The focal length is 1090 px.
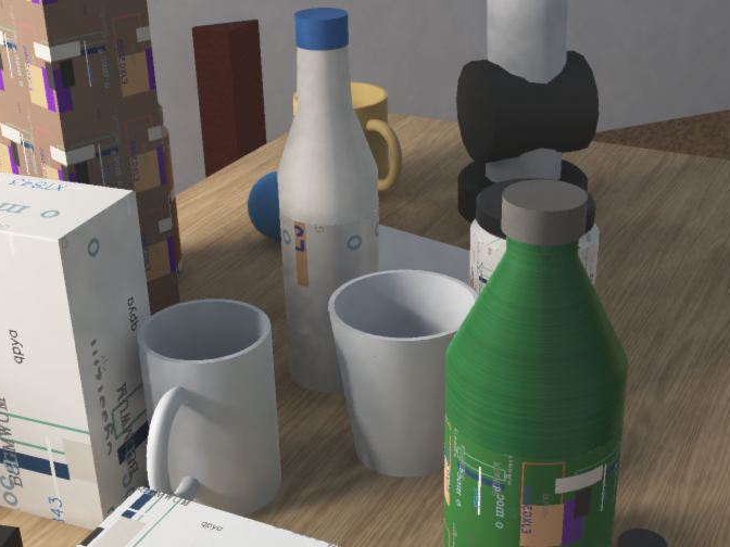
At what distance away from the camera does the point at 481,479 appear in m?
0.412

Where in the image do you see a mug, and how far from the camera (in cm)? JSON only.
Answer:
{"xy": [211, 404], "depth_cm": 54.5}

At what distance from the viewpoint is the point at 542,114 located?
85.9cm

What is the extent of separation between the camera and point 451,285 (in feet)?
2.022

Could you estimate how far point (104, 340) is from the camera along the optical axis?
1.781 feet

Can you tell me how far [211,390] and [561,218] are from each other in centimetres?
23.1

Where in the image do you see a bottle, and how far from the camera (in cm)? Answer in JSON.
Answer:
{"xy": [324, 198], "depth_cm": 62.9}

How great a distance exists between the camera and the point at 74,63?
57.9 centimetres

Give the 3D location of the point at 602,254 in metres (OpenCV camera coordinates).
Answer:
(0.186, -0.015, 0.859)

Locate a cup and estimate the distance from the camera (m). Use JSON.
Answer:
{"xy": [398, 368], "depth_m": 0.565}

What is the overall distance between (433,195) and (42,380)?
1.656 feet

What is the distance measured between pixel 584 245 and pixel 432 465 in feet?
0.509

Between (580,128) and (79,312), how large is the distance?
49.0cm

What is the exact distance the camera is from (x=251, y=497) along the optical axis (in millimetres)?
579

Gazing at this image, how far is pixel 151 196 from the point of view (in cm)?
64.1

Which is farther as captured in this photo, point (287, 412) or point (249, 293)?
point (249, 293)

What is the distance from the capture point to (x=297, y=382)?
69.8cm

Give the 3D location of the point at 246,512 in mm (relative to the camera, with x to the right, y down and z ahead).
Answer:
(-63, 127, 581)

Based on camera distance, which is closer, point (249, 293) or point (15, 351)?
point (15, 351)

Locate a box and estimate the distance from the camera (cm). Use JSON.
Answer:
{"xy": [28, 339], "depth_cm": 53.0}
